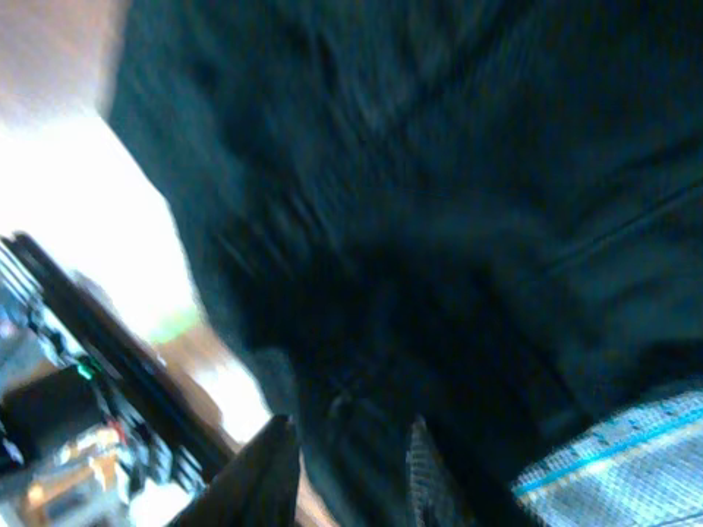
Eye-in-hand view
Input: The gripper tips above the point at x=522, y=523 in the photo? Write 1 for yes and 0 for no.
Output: 1
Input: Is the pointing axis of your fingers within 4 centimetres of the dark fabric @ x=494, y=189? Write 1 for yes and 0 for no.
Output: 0
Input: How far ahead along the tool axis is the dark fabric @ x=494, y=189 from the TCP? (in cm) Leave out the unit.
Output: 6.9
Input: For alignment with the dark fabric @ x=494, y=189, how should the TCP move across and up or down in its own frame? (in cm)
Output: 4.2 to the right and 3.1 up
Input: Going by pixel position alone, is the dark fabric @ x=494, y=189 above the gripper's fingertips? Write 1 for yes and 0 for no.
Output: 1
